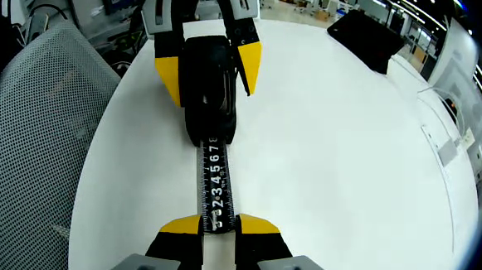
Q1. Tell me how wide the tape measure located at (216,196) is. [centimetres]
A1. The tape measure located at (216,196): about 2.3 cm.

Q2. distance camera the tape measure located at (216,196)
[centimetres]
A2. Its depth is about 12.5 cm.

